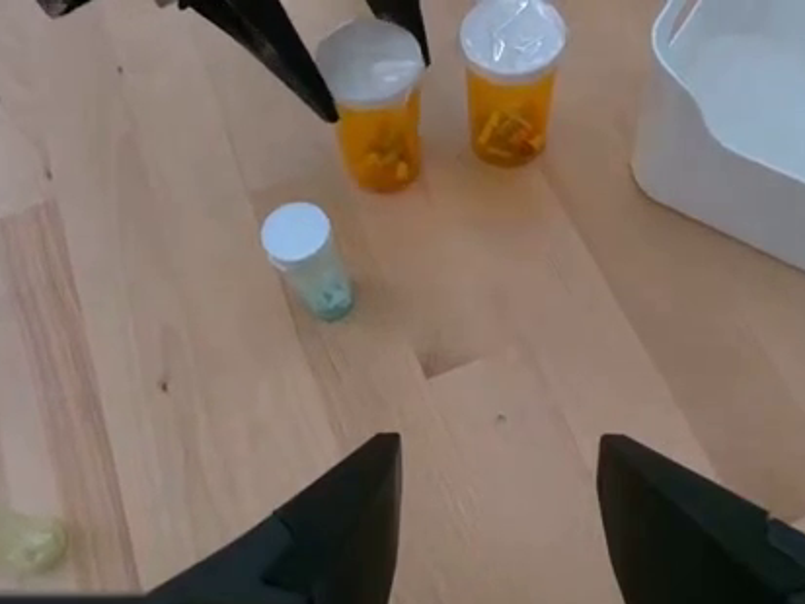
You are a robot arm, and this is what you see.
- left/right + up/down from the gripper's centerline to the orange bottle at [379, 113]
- It needs 0.041 m left and 0.056 m up.
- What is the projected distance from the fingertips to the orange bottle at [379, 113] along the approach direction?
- Looks like 0.190 m.
